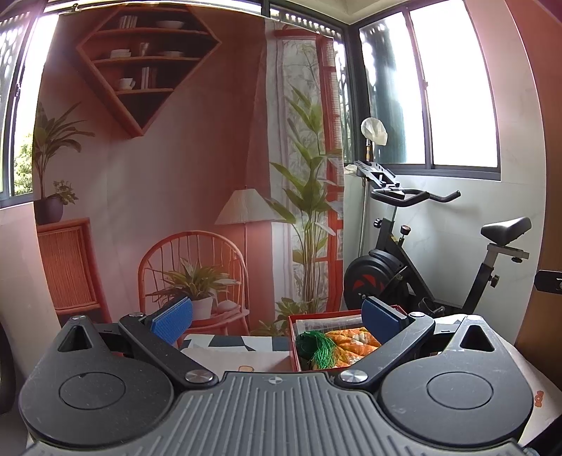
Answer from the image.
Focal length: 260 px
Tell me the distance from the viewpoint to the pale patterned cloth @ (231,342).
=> It's roughly 76.3 centimetres from the lens.
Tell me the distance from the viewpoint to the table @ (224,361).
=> It's roughly 66.1 centimetres from the lens.
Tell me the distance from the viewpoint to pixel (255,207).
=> It's roughly 98.0 centimetres from the lens.
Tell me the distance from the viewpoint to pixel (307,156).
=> It's roughly 105.7 centimetres from the lens.
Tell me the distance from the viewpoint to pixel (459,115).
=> It's roughly 115.7 centimetres from the lens.
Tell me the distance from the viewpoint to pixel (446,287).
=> It's roughly 126.0 centimetres from the lens.
